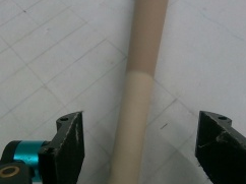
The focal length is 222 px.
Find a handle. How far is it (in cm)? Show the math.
Position in the image: (138, 74)
Edge pixels: (119, 117), (146, 121)
Size in pixels = sqrt((146 - 119)^2 + (121 - 117)^2) = 27 px
True size: about 1.4 cm
Distance = focal length * true size / size in pixels = 222 * 1.4 / 27 = 11.5 cm
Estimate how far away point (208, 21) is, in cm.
14.1
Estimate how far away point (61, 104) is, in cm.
12.3
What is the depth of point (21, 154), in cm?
7.2
